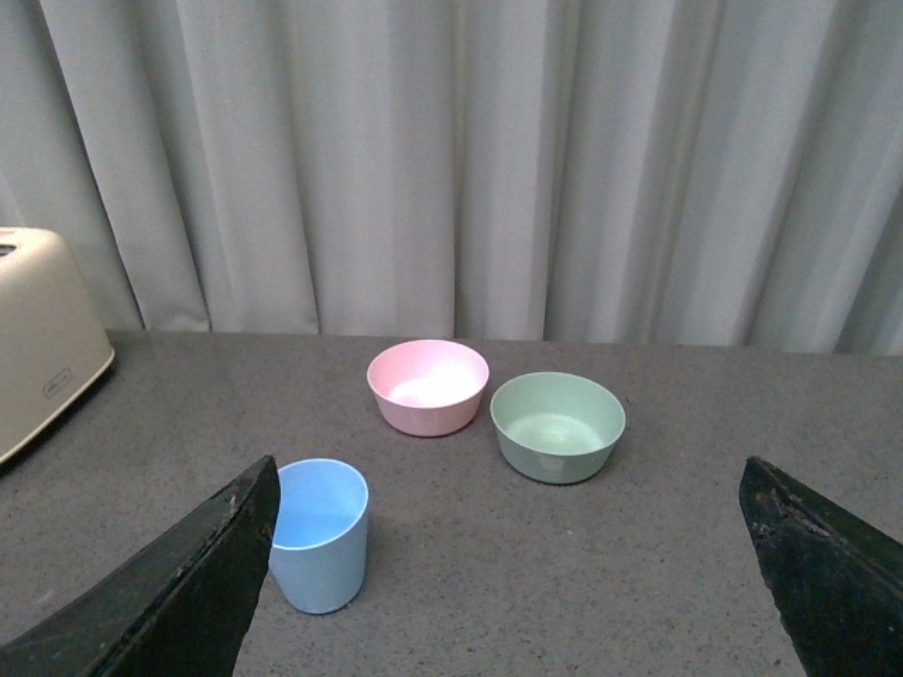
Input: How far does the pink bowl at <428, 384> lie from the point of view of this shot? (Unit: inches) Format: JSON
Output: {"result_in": 24.0}
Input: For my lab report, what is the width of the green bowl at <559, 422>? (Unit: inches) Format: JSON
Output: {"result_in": 4.5}
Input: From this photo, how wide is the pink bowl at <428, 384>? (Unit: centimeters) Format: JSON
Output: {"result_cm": 11.2}
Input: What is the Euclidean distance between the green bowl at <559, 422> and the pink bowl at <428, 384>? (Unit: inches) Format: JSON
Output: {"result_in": 5.8}
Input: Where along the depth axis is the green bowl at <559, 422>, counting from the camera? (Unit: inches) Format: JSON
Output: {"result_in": 21.6}
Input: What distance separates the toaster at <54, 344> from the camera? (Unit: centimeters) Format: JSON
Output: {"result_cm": 54.7}
